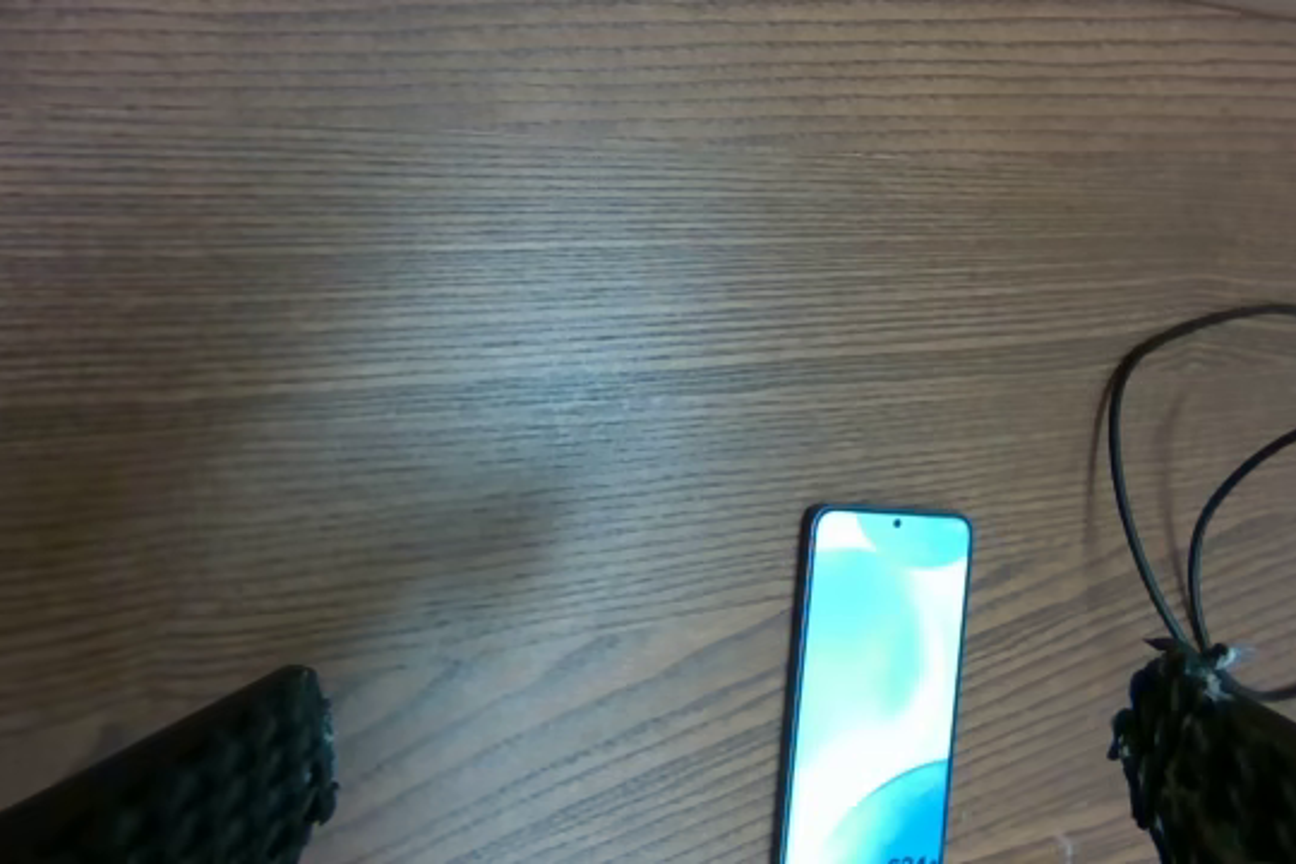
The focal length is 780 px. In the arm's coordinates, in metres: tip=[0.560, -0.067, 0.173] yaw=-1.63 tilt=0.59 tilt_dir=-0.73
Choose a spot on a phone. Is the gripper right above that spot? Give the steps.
Phone: pixel (882, 555)
Where the gripper would land: (495, 531)
Offset right in the picture ≈ 0.145 m
Offset up in the picture ≈ -0.014 m
Picture right, in the arm's axes = (cos(yaw), sin(yaw)) = (cos(-1.63), sin(-1.63)) = (-0.059, -0.998)
Picture up, in the arm's axes = (-sin(yaw), cos(yaw)) = (0.998, -0.059)
Move = offset right * picture right + offset up * picture up = 0.145 * (-0.059, -0.998) + (-0.014) * (0.998, -0.059) = (-0.023, -0.144) m
Target = tip + move = (0.560, -0.067) + (-0.023, -0.144) = (0.537, -0.211) m
Distance to move = sqrt((-0.023)^2 + (-0.144)^2) = 0.146 m
Lined up (within 0.02 m)? 0.146 >= 0.02, so no
